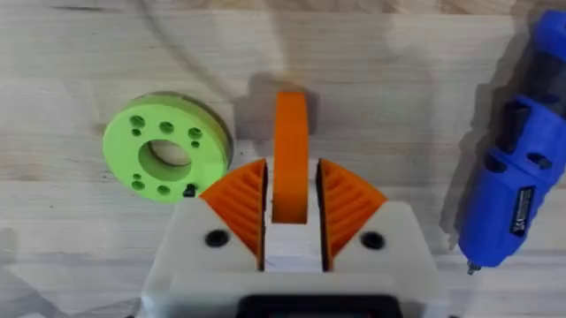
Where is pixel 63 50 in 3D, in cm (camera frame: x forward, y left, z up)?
(21.1, 14.6, 6.8)

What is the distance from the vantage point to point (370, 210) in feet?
0.45

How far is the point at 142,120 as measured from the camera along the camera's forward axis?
224 millimetres

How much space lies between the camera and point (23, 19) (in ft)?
0.66

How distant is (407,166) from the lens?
0.864 ft

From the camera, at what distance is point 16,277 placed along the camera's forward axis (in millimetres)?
348

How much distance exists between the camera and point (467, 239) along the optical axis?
0.27m

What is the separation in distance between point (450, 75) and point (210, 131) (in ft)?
0.55

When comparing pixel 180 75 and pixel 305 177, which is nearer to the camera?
pixel 305 177

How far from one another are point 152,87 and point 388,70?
0.16m

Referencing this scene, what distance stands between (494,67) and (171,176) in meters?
0.24

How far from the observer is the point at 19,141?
251 millimetres

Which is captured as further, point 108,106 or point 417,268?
point 108,106

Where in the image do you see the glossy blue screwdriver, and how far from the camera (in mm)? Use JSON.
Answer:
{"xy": [516, 185], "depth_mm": 222}

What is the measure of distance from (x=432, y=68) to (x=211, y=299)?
19.8 centimetres

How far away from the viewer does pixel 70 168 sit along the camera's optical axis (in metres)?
0.27

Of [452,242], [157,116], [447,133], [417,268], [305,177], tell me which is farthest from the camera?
[452,242]

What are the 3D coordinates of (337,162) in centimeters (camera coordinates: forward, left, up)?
(26.0, -4.1, -0.7)

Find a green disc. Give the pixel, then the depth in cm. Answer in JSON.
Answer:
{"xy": [166, 147], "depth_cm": 25.1}
